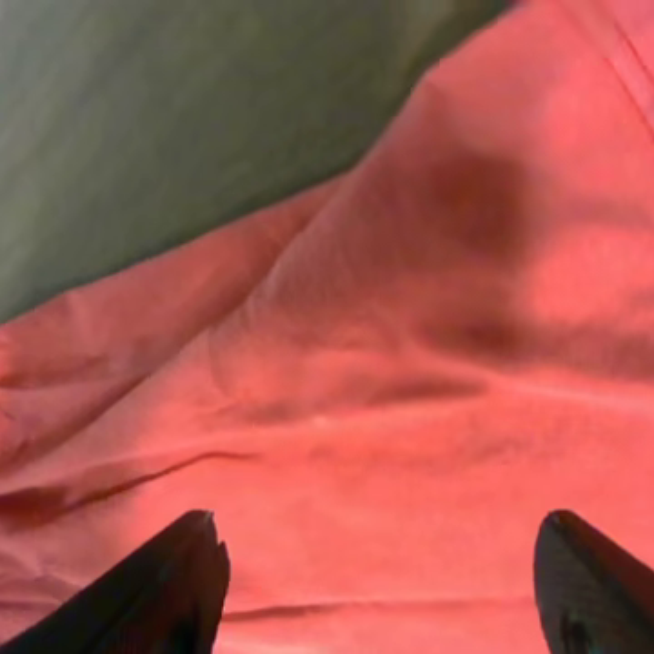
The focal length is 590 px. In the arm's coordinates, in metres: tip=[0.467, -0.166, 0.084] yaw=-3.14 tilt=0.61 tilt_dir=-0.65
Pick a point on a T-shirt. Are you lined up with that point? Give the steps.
T-shirt: at (491, 293)
Where the gripper would land if it went straight down: (523, 428)
Gap right in the image ≈ -0.011 m
Gap up in the image ≈ 0.038 m
Image right, in the arm's axes = (cos(yaw), sin(yaw)) = (cos(-3.14), sin(-3.14)) = (-1.000, -0.002)
Image up, in the arm's axes = (-sin(yaw), cos(yaw)) = (0.002, -1.000)
Move = gap right × image right + gap up × image up = -0.011 × (-1.000, -0.002) + 0.038 × (0.002, -1.000) = (0.011, -0.038) m
Target = tip + move = (0.467, -0.166) + (0.011, -0.038) = (0.478, -0.204) m
Length of the move = √(0.011² + (-0.038)²) = 0.040 m
Lined up (within 0.02 m)? 0.040 ≥ 0.02, so no
